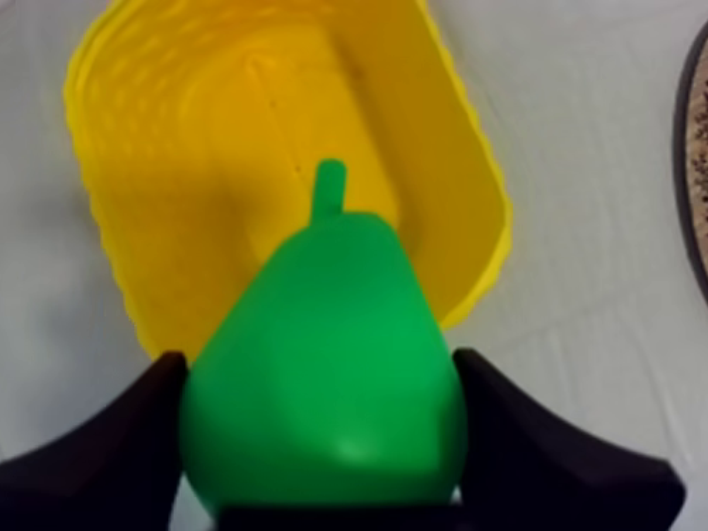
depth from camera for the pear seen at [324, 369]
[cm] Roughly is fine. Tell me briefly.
About 10 centimetres from the camera.
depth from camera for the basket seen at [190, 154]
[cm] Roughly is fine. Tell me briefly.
About 34 centimetres from the camera.
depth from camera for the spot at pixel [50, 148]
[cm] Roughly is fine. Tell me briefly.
About 36 centimetres from the camera.
